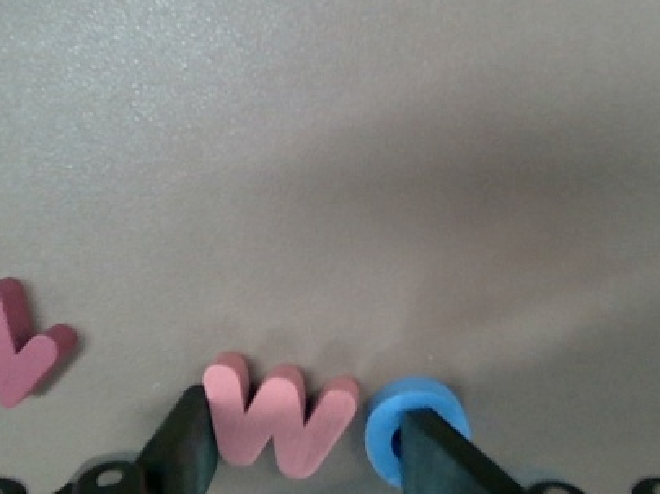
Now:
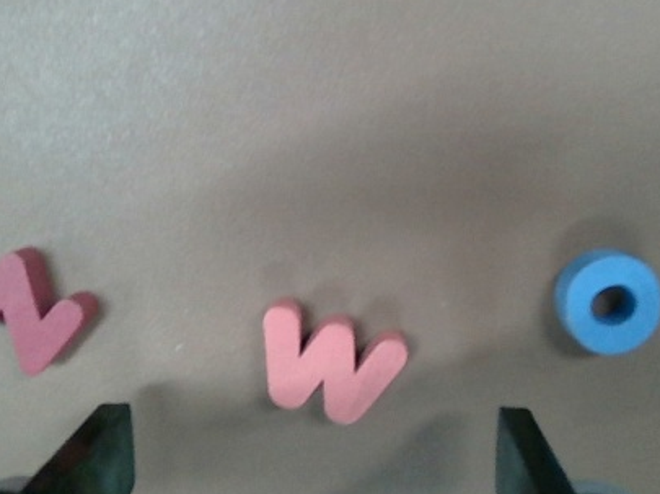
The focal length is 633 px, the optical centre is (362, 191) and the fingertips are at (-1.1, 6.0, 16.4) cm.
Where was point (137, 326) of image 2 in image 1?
[114, 362]
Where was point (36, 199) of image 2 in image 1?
[18, 229]
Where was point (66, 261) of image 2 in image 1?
[45, 293]
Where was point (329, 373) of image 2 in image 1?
[278, 427]
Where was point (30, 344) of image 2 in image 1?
[6, 377]
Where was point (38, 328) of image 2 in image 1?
[14, 361]
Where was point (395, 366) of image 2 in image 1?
[344, 416]
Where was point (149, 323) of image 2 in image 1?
[126, 360]
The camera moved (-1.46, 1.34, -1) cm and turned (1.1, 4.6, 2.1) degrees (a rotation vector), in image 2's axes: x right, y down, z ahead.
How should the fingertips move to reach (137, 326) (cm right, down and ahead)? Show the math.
In image 1: (114, 362)
Lens distortion: small
Without the rotation = (114, 362) rotated by (-1.1, -4.6, -2.1) degrees = (59, 392)
Parallax in x = 59 − 137 = -78 px
Pixels from centre = 59 − 362 = -303 px
Depth = (focal length × move right − pixels from centre × move ahead) / parallax = (633 × (-1.46) − (-303) × (-1)) / (-78) = (-924.18 − 303) / (-78) = -1227.18 / (-78) = 15.7 cm
Right of the camera = (x − centre x) × depth / focal length = (137 − 362) × 15.7 / 633 = -5.6 cm
Down from the camera = (y − centre y) × depth / focal length = (326 − 191) × 15.7 / 633 = 3.3 cm
Offset = (right, down, depth) − fingertips = (-5.6, 3.3, 15.7) − (-1.1, 6.0, 16.4) = (-4.5, -2.7, -0.7) cm
Between the fingers? no
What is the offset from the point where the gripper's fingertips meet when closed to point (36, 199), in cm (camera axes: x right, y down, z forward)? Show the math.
In image 1: (18, 229)
Lens distortion: small
Without the rotation = (18, 229) rotated by (-1.1, -4.6, -2.1) degrees = (-50, 258)
Parallax in x = -50 − 36 = -86 px
Pixels from centre = -50 − 362 = -412 px
Depth = (focal length × move right − pixels from centre × move ahead) / parallax = (633 × (-1.46) − (-412) × (-1)) / (-86) = (-924.18 − 412) / (-86) = -1336.18 / (-86) = 15.5 cm
Right of the camera = (x − centre x) × depth / focal length = (36 − 362) × 15.5 / 633 = -8.0 cm
Down from the camera = (y − centre y) × depth / focal length = (199 − 191) × 15.5 / 633 = 0.2 cm
Offset = (right, down, depth) − fingertips = (-8.0, 0.2, 15.5) − (-1.1, 6.0, 16.4) = (-6.9, -5.8, -0.9) cm
Between the fingers? no
